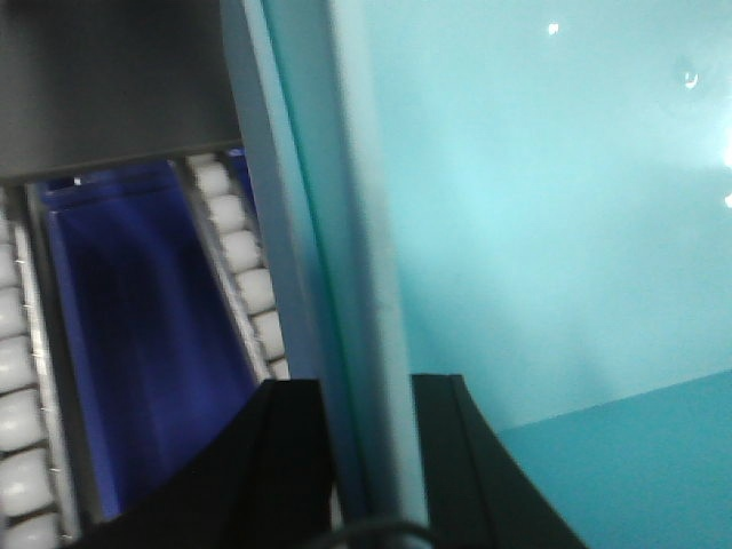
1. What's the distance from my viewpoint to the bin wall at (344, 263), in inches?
Estimated at 3.5 inches.
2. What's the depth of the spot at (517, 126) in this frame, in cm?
20.9 centimetres, roughly.
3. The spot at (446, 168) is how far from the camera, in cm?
It's roughly 20.2 centimetres from the lens.
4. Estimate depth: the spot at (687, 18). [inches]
Close to 8.9 inches.
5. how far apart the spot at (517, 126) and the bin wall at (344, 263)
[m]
Close to 0.143 metres.
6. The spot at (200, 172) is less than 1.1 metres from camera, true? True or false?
True
